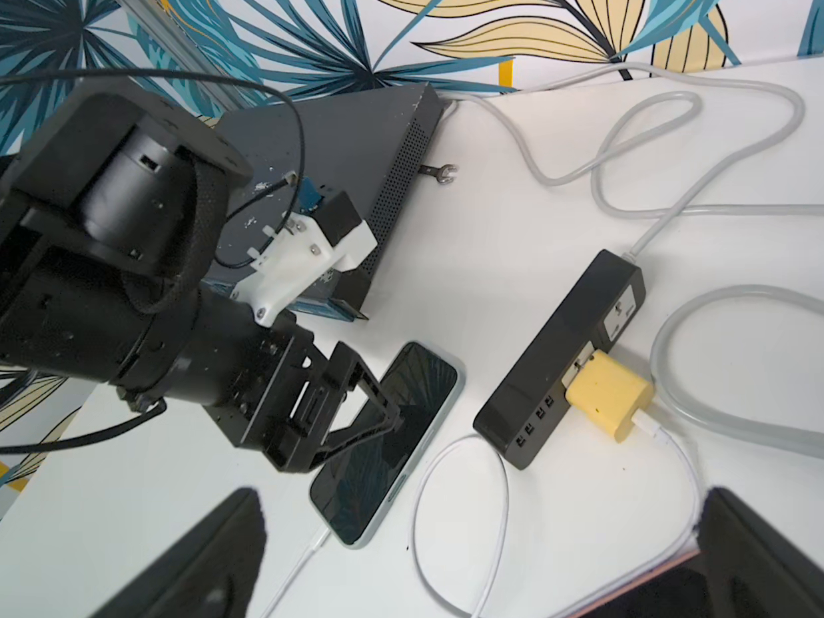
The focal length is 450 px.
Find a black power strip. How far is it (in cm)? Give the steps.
Position in the image: (526, 406)
Endpoints: (496, 448), (633, 264)
Apparent size = √((633 − 496)² + (448 − 264)²) = 229 px
Physical size ≈ 15.3 cm
Depth = focal length × physical size ÷ apparent size = 450 × 15.3 ÷ 229 = 30.1 cm
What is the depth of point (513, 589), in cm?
28.7
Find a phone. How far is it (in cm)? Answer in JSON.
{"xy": [358, 484], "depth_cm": 36.0}
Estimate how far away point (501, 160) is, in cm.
51.7
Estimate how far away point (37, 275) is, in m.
0.178
